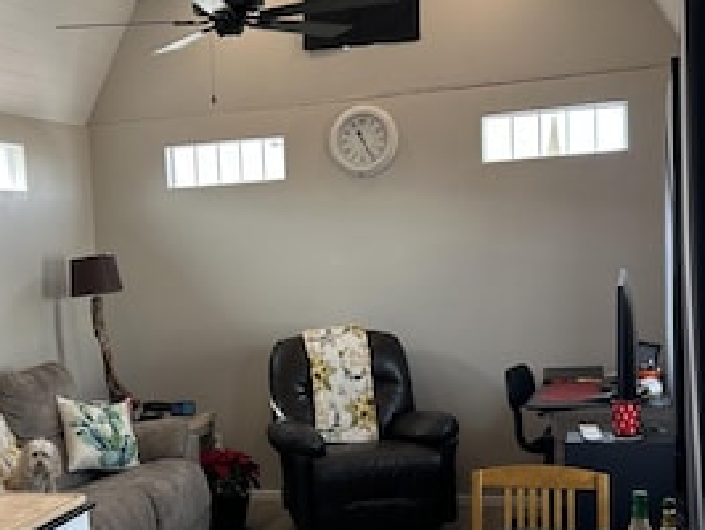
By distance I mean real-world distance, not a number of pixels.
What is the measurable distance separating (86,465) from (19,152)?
1934 millimetres

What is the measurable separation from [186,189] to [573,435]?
3457 mm

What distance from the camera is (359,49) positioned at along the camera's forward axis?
6744 millimetres

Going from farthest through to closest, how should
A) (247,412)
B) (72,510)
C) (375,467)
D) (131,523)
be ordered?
1. (247,412)
2. (375,467)
3. (131,523)
4. (72,510)

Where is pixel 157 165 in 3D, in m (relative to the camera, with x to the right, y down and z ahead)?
(-1.22, -0.62, 7.08)

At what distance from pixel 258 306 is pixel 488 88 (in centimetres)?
182

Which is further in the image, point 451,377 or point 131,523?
point 451,377

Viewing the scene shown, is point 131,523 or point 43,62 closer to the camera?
point 131,523

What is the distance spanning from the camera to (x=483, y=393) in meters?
6.64

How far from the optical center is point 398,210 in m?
6.73

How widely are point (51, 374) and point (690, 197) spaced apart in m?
4.23

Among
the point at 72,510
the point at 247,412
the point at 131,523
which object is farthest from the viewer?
the point at 247,412

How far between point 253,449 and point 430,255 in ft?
5.29

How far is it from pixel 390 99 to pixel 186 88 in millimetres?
1249

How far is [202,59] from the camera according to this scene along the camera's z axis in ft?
22.7

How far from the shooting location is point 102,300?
7084mm

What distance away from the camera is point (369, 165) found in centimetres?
673

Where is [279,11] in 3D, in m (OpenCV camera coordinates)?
(-0.29, -0.98, 4.56)

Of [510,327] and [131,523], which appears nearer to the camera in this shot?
[131,523]

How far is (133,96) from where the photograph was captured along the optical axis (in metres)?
7.06

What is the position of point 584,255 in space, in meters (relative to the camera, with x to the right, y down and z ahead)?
(1.24, -0.04, 6.50)

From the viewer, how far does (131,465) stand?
18.7 feet

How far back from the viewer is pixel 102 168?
7170 millimetres
